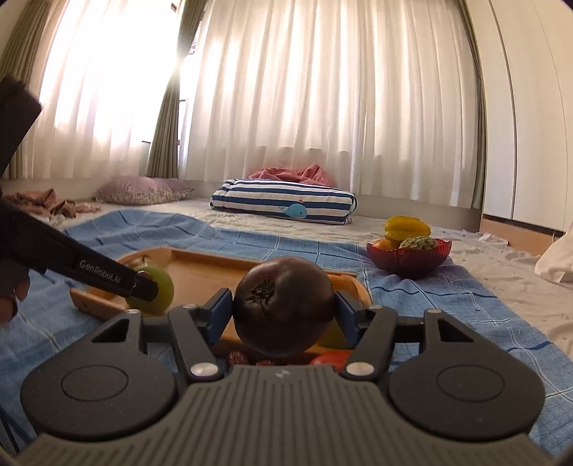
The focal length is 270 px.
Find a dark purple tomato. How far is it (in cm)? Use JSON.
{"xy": [283, 303], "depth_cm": 12.0}
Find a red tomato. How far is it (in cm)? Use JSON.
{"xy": [333, 358], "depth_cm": 19.7}
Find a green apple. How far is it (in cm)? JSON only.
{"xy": [150, 271], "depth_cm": 26.3}
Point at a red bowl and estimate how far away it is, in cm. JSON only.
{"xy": [408, 262], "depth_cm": 52.7}
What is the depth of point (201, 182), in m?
1.868
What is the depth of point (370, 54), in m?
1.509
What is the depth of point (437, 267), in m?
0.533
